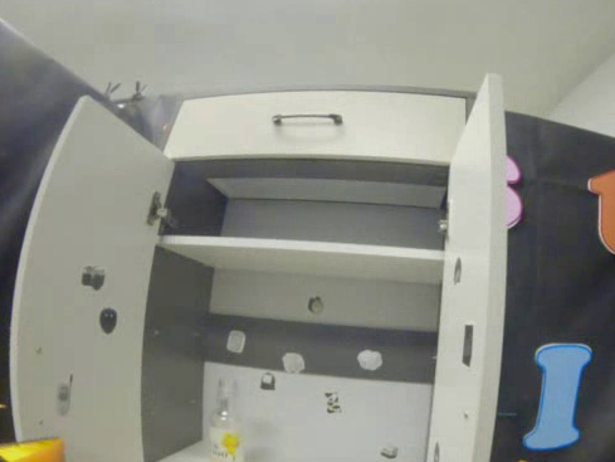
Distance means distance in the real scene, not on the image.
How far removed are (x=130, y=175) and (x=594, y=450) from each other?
3.946 ft

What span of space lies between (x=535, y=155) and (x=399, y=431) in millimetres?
867

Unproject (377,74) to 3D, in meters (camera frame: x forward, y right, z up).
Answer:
(2.580, 0.417, 1.239)

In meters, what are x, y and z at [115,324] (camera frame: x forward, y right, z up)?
(0.527, -0.286, -0.135)

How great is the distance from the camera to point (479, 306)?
30.0cm

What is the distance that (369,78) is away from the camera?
2623 mm

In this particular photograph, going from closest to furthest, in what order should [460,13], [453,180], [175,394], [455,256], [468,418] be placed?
[468,418]
[455,256]
[453,180]
[175,394]
[460,13]

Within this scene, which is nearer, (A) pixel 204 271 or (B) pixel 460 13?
(A) pixel 204 271

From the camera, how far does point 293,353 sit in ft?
2.68

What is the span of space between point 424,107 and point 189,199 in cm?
46.5

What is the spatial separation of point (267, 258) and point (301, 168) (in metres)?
0.19

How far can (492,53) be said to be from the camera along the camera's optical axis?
2151 mm

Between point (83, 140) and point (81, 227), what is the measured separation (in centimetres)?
12.4

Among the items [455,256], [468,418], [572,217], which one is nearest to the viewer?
[468,418]

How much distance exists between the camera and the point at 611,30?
159.2 cm

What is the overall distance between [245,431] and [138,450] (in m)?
0.30

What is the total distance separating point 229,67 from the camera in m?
2.62

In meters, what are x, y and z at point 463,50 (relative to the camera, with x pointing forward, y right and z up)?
(2.189, 0.878, 1.339)

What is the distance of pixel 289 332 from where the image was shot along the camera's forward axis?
0.83 meters

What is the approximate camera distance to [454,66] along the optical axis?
7.716 ft

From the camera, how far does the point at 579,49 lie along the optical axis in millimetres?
1859

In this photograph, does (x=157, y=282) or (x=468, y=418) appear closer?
(x=468, y=418)

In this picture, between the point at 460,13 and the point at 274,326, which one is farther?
the point at 460,13
